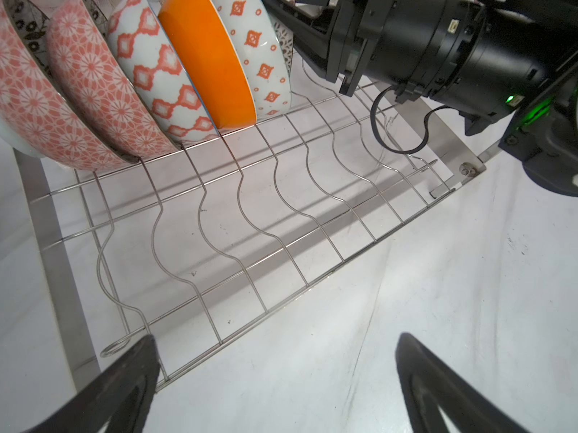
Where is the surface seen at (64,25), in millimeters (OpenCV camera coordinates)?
(-131, -105, 134)

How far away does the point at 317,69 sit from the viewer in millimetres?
185

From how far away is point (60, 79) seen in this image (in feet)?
0.462

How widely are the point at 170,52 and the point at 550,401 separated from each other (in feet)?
1.398

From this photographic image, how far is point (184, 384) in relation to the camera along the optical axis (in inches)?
7.45

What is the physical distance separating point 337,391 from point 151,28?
286 millimetres

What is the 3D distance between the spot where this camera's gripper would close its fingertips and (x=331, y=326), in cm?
14.7

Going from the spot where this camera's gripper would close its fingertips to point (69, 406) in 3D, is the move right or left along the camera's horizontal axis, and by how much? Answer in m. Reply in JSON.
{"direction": "left", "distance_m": 0.053}

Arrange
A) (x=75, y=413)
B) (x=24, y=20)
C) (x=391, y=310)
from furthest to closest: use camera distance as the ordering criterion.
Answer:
(x=391, y=310)
(x=24, y=20)
(x=75, y=413)

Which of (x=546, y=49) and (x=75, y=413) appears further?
(x=546, y=49)

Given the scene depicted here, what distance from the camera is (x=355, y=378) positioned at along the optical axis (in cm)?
21.7

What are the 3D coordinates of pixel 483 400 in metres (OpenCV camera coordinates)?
(0.051, 0.045, 0.067)

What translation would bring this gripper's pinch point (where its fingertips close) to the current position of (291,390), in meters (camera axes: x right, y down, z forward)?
(0.006, 0.086, 0.107)

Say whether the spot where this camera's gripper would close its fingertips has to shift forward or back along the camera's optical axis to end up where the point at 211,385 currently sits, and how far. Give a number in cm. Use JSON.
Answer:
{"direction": "forward", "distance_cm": 9.6}

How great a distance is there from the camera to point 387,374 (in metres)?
0.223

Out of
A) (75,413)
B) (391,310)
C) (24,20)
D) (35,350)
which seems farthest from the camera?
(391,310)

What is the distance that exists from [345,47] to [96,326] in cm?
26.7

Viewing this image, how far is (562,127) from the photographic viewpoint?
0.137 meters

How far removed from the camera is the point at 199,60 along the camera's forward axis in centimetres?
16.5

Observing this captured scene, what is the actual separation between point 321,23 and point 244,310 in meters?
0.216

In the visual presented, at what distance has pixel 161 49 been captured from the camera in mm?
148

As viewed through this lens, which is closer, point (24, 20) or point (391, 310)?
point (24, 20)

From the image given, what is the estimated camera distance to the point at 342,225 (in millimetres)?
270

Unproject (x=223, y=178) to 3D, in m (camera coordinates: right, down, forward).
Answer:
(-0.071, -0.039, 0.259)

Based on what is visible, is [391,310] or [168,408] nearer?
[168,408]

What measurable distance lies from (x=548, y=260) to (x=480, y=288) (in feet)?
0.382

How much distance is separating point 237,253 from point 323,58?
0.556 feet
